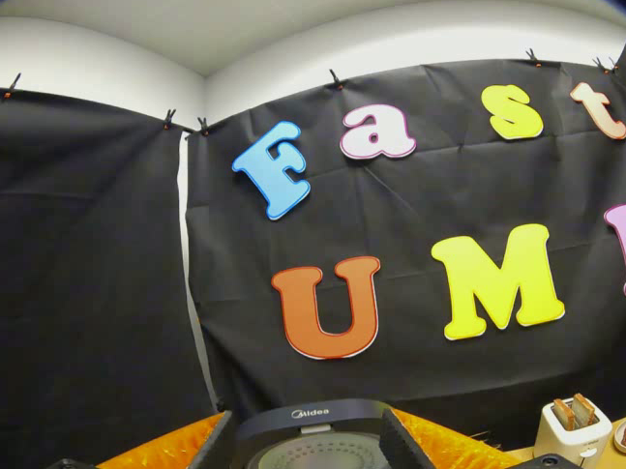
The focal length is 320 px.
Weighing pixel [533, 341] against pixel [367, 198] for camera distance, the nearer is pixel [533, 341].
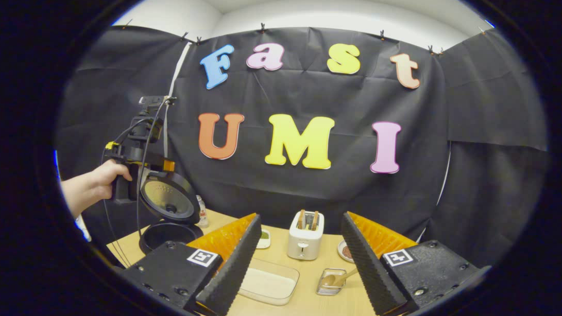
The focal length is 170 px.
Weighing pixel [169, 118] against pixel [378, 175] for camera distance, the nearer is pixel [378, 175].
